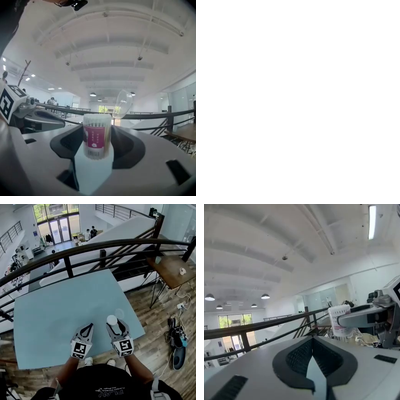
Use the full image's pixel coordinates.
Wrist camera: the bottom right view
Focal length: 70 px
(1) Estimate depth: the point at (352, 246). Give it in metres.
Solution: 2.048m
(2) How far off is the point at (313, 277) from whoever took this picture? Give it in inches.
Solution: 130.2in
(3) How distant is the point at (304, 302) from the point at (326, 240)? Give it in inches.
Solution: 171.0in
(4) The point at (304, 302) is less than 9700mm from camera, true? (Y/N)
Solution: Y
